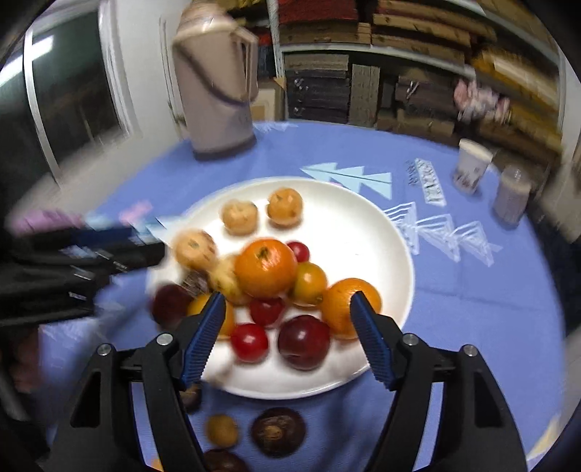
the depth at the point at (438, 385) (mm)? It's 126 millimetres away.
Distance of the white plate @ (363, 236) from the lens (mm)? Its depth is about 241 millimetres.
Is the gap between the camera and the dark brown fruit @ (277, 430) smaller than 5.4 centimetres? No
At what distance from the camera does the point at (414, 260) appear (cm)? Its depth is about 22 centimetres.
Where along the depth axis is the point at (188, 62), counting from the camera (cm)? About 29 centimetres.
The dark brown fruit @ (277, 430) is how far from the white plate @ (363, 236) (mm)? Approximately 207 millimetres.
